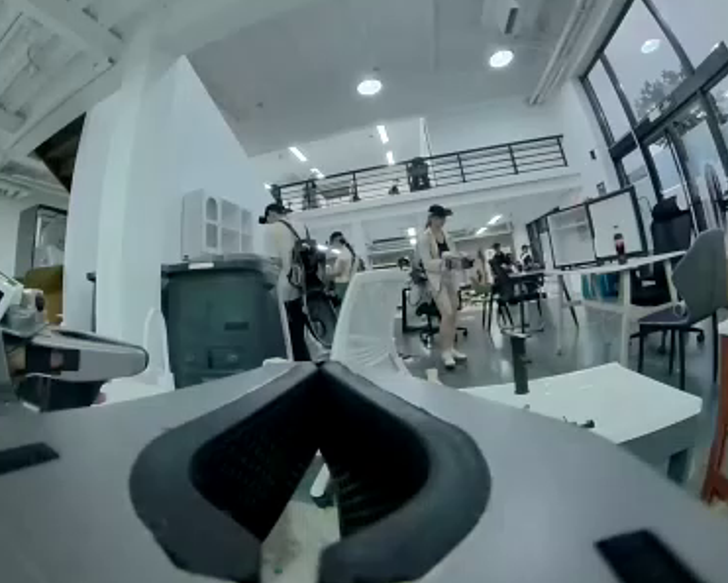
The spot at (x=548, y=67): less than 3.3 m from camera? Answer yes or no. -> no
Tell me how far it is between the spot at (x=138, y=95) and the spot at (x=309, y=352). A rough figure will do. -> 2.0 m
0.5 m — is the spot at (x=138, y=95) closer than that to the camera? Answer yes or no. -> no
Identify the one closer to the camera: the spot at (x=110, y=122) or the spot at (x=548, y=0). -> the spot at (x=110, y=122)
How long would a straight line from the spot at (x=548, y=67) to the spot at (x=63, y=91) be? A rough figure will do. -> 7.5 m
